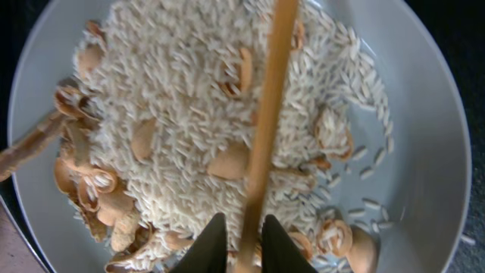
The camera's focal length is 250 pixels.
fingertips to the white bowl at (420, 183), forward component along the tool axis only?
0.5cm

Gripper-frame vertical error to the chopstick at (283, 14)?
(1) down by 7.4cm
(2) up by 7.4cm
2

The chopstick at (283, 14) — depth?
(1) 26.0cm
(2) 15.5cm
(3) 9.3cm
(4) 5.5cm
3

Side offset from my fingertips to the chopstick at (283, 14)?
right by 1.6cm

